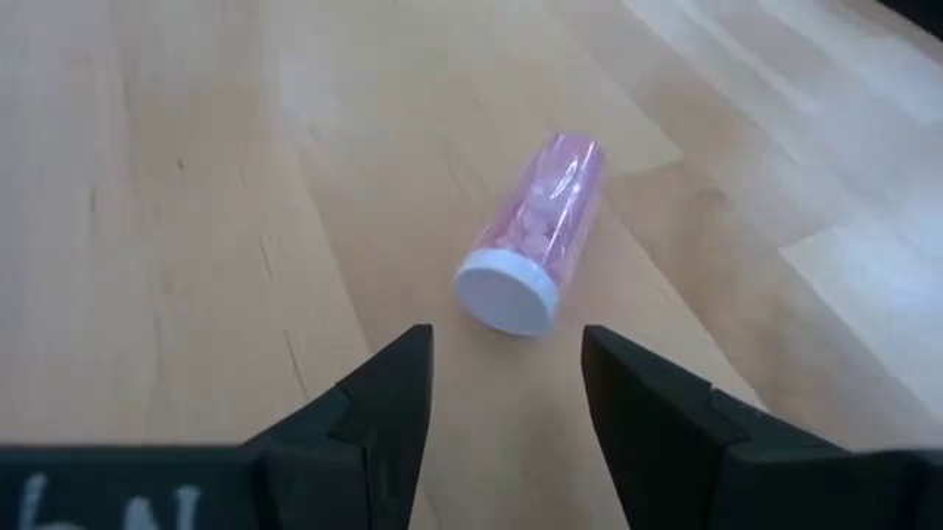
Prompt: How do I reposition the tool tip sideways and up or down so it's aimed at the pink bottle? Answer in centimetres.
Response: Right 0.1 cm / up 1.4 cm.

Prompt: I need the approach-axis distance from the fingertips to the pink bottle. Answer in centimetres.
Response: Roughly 1.4 cm.

